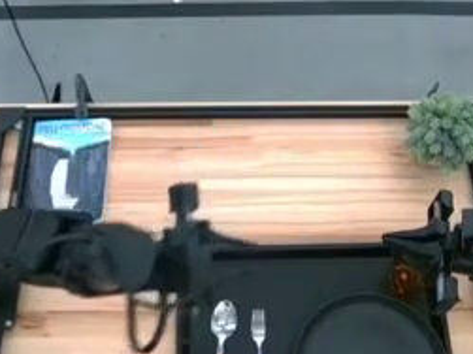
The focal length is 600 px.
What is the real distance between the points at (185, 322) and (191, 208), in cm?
12.6
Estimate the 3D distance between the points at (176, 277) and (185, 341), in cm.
8.7
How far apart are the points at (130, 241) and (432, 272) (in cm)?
46.6
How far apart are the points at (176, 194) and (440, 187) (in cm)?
41.8
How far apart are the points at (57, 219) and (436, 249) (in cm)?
49.7
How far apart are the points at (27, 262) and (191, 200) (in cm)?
18.0
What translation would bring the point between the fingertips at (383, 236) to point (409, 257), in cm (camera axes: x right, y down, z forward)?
3.7, 2.9, 0.0
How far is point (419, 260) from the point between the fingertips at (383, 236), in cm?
6.1
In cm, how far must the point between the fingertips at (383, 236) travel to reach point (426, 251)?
6.3
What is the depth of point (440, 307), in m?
0.802
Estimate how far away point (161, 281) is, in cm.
63.2
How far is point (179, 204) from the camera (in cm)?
65.9
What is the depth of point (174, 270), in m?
0.615
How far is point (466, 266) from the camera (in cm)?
83.1
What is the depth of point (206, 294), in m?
0.670
